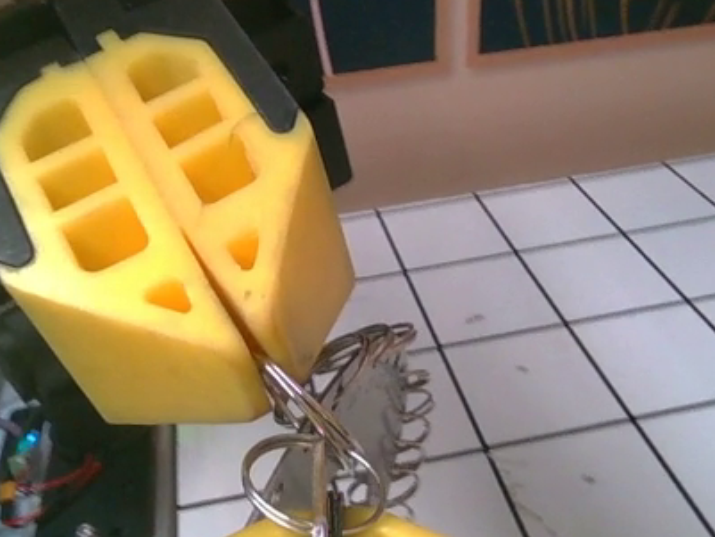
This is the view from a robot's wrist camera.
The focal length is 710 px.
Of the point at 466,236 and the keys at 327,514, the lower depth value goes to the keys at 327,514.
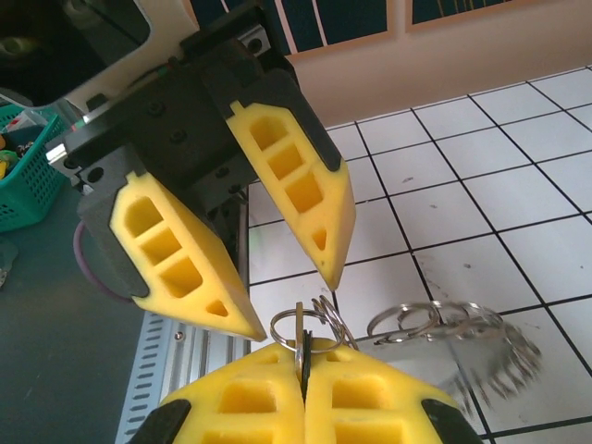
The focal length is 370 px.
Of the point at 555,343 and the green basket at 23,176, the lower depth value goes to the point at 555,343.
